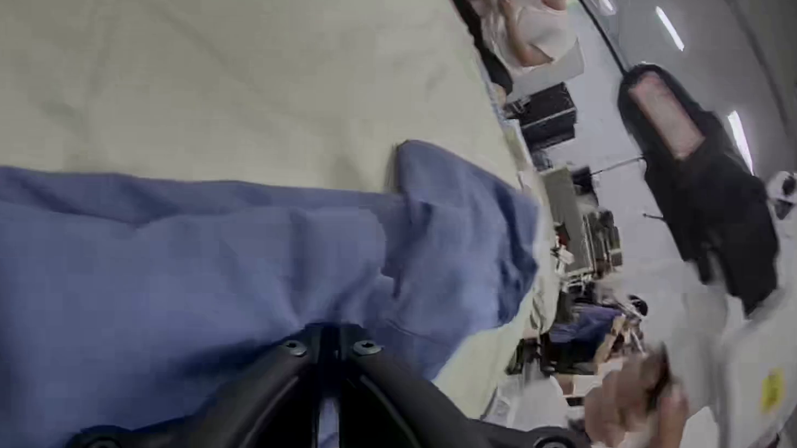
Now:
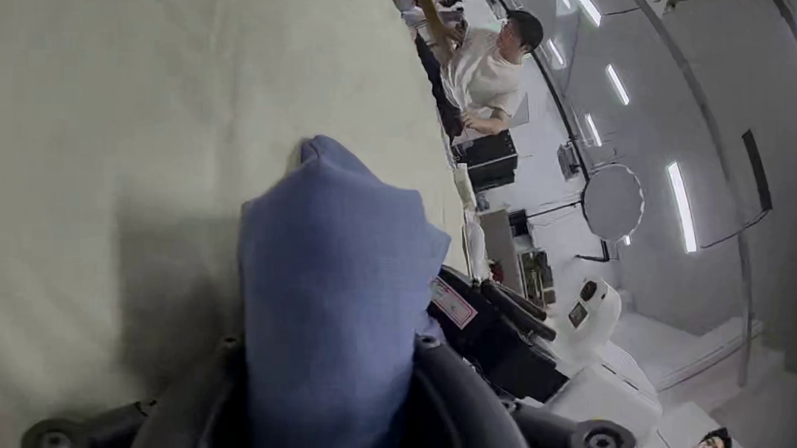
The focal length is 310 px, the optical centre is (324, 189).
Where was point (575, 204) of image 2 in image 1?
[639, 159]
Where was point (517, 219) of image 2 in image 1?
[581, 177]
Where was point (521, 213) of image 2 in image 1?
[585, 171]
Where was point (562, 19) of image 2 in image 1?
out of view
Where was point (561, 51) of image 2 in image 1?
out of view
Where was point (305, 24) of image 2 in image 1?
out of view
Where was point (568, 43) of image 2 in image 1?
out of view
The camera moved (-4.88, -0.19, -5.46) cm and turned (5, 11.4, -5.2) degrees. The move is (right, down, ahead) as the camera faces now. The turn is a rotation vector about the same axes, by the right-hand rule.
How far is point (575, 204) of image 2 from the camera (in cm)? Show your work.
In image 1: (639, 159)
Lens distortion: too large to triangulate
Depth by eye ≈ 544.6 cm
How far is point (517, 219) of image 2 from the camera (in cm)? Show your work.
In image 1: (581, 177)
Lens distortion: too large to triangulate
Depth by eye ≈ 609.9 cm
